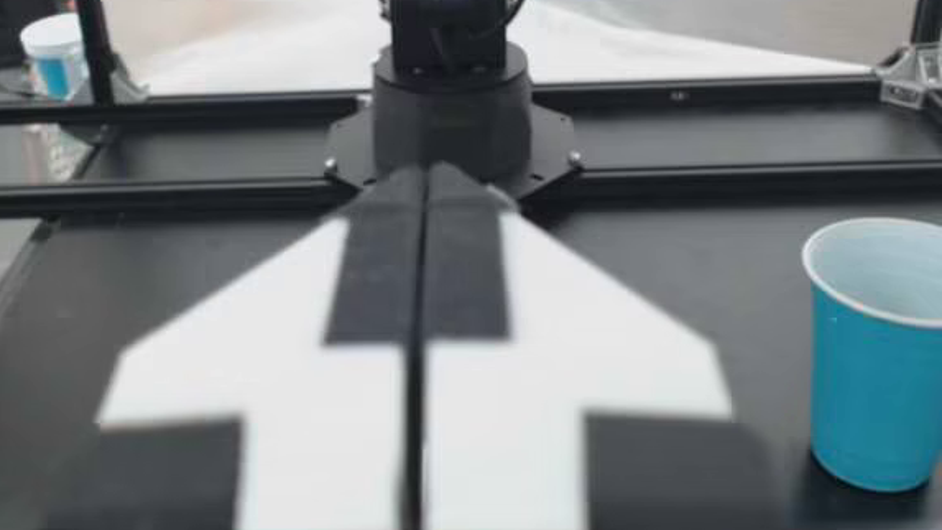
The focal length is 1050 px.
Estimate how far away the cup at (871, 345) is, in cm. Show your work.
Actual size: about 14.1 cm
Endpoints: (871, 218), (871, 491)
Size in pixels = 491 - 218 = 273 px
Distance from the camera = focal length * actual size / size in pixels = 1050 * 14.1 / 273 = 54.2 cm
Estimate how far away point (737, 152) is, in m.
0.894
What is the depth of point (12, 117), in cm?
97.6
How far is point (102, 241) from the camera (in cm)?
79.1
